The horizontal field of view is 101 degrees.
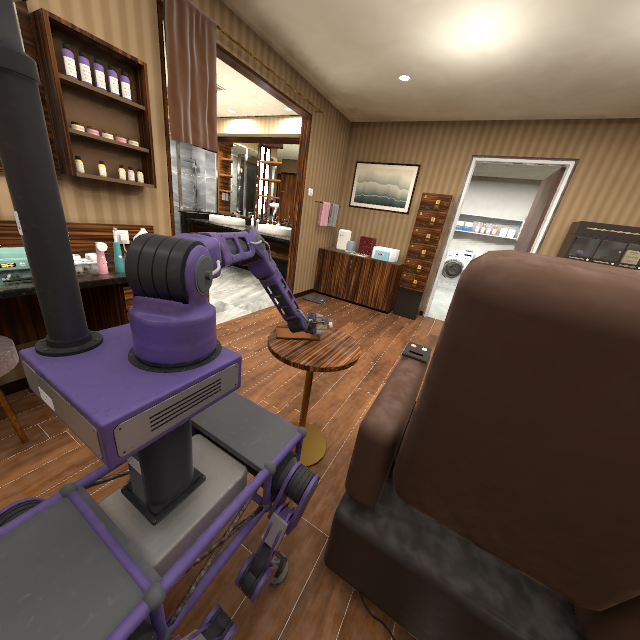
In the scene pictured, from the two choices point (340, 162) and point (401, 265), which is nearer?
point (401, 265)

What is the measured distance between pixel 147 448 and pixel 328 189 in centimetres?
380.9

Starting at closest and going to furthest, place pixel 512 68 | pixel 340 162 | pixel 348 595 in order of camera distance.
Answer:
pixel 348 595, pixel 512 68, pixel 340 162

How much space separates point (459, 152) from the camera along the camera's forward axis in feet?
10.31

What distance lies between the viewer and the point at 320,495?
1.18 meters

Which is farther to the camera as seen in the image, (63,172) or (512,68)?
(512,68)

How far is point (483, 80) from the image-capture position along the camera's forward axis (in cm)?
222.0

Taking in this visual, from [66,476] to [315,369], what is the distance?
3.761 ft

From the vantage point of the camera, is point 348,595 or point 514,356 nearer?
point 514,356

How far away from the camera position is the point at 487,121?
2.95 m

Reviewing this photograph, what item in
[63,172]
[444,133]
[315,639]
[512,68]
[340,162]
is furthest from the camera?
[340,162]

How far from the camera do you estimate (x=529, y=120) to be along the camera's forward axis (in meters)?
2.78

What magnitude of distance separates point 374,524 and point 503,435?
1.868 ft

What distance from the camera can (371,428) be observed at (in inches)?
29.62

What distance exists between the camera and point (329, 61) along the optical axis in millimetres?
2289

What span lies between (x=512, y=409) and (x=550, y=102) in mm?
3398

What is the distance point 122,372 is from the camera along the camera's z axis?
1.385ft

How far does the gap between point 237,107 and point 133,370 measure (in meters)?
4.65

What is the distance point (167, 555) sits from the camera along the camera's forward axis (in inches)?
19.92

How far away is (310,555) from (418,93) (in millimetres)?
3649

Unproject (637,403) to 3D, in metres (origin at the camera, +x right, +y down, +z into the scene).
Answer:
(0.422, 0.111, 0.349)

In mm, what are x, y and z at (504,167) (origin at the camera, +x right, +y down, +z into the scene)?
(3301, -2729, 4702)

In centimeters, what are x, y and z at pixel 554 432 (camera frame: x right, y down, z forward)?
(37.7, 18.1, 42.2)
